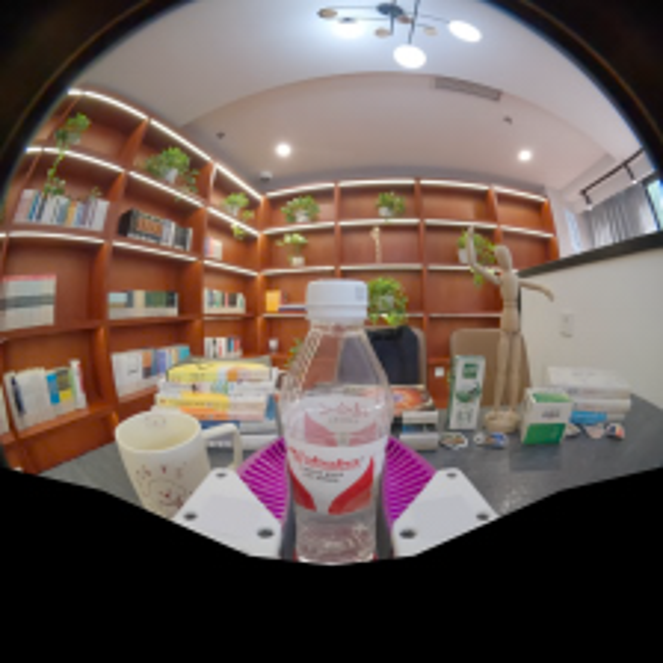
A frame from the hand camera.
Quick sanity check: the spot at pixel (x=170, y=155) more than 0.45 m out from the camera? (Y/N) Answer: Y
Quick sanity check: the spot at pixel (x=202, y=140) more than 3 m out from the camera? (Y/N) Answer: N
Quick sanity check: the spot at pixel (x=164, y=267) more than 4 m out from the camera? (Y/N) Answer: N
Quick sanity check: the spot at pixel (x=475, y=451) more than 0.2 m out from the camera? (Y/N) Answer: Y
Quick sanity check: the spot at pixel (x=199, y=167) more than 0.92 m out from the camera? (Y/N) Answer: Y
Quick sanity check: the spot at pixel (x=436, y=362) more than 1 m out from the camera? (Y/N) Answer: Y
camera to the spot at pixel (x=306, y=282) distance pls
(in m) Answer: I'd estimate 2.57 m.
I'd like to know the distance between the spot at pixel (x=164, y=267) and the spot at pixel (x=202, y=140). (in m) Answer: About 1.18 m apart.
